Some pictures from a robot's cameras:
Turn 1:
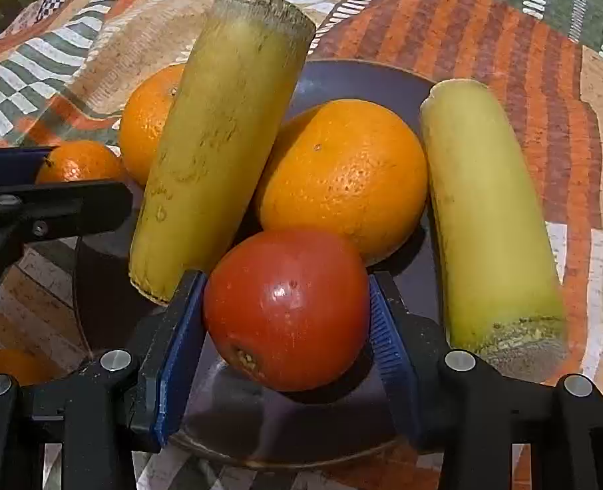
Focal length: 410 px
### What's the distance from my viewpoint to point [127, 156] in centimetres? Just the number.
16.4

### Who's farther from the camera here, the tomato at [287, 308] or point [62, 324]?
point [62, 324]

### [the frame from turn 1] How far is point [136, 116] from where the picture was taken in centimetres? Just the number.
15.8

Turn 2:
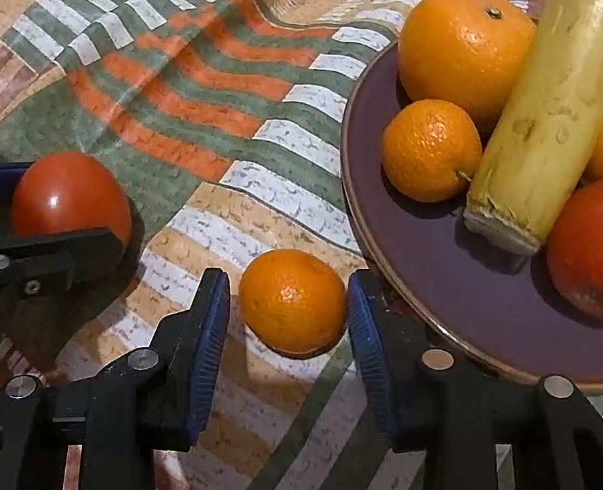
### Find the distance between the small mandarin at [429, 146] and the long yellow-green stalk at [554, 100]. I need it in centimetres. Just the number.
4.5

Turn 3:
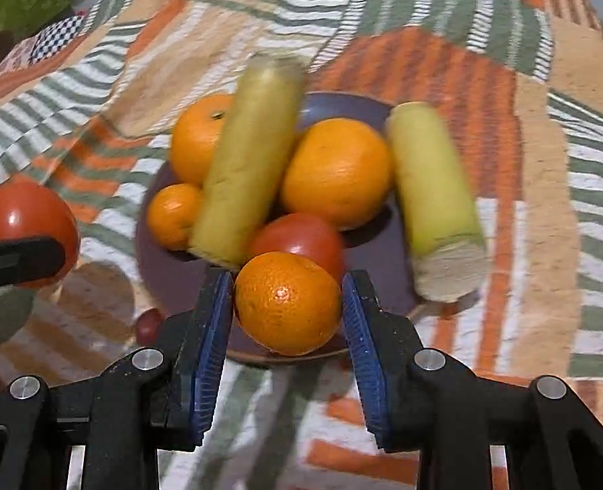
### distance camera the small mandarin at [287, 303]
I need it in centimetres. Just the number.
11.5

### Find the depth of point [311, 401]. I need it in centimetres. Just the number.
18.0

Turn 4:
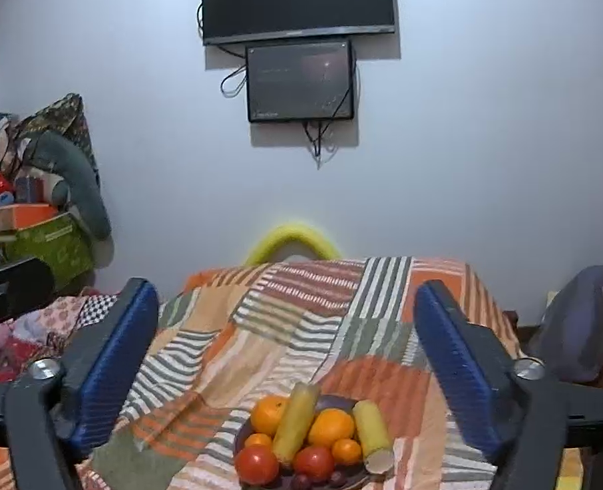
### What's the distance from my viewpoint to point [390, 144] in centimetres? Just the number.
147.6

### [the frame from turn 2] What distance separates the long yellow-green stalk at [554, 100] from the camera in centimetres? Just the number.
10.2

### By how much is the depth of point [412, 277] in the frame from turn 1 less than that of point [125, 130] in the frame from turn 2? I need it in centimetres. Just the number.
3.3

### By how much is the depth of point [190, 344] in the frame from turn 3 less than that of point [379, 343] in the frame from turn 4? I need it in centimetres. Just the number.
61.5

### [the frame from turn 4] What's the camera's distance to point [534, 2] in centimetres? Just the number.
119.4

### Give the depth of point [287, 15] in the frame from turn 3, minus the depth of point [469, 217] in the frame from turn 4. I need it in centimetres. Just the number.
-111.8

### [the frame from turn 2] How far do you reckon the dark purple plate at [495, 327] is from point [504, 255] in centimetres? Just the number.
3.2

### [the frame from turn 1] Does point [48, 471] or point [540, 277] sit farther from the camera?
point [48, 471]

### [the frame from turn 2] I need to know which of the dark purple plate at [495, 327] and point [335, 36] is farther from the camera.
point [335, 36]

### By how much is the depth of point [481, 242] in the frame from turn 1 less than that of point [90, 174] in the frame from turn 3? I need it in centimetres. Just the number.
18.2

